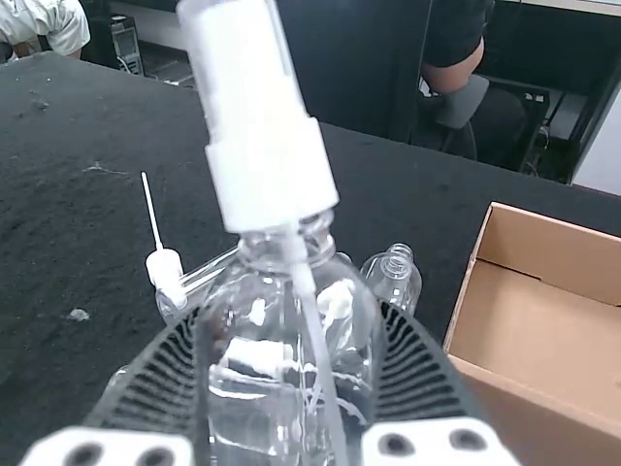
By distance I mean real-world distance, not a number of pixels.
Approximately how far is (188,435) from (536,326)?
1.088 feet

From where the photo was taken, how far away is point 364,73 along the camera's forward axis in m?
0.728

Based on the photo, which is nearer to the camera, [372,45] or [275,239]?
[275,239]

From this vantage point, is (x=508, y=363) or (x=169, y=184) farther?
(x=169, y=184)

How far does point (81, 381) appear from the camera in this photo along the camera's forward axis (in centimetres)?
29.3

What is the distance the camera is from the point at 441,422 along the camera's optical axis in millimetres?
81

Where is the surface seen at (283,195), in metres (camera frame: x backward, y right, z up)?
(-0.097, -0.005, 0.007)

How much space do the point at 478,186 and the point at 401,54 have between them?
0.296m

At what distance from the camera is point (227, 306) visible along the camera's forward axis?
0.108m

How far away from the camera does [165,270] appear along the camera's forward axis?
0.305 metres

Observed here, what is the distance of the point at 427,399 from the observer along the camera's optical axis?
0.089 metres

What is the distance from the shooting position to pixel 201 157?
0.520 metres

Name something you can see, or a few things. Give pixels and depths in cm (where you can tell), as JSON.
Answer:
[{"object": "uncapped bottle", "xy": [393, 278], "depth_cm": 31.5}, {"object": "clear bottle", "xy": [292, 331]}]

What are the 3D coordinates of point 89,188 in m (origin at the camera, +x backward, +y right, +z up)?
(-0.465, -0.226, 0.041)

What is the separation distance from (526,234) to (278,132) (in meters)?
0.324

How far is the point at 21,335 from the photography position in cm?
32.0

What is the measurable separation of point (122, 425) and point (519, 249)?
1.181 feet

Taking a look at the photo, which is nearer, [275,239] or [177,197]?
[275,239]
